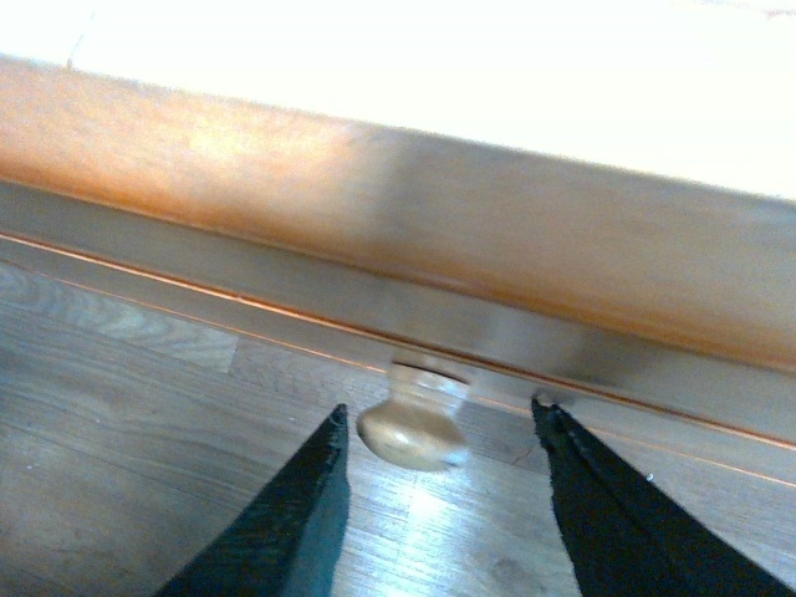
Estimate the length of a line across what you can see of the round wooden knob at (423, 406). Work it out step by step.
True size ~ 2.2 cm
Endpoints: (402, 467), (437, 369)
Size in the image = sqrt((437 - 402)**2 + (467 - 369)**2) = 104 px
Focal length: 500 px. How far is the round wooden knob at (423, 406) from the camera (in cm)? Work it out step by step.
Distance from the camera = focal length * true size / size in the image = 500 * 2.2 / 104 = 10.6 cm
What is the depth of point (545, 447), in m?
0.098
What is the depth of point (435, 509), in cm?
44.1
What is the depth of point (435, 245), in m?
0.062
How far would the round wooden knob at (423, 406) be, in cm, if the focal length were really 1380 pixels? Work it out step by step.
Distance from the camera = focal length * true size / size in the image = 1380 * 2.2 / 104 = 29.2 cm
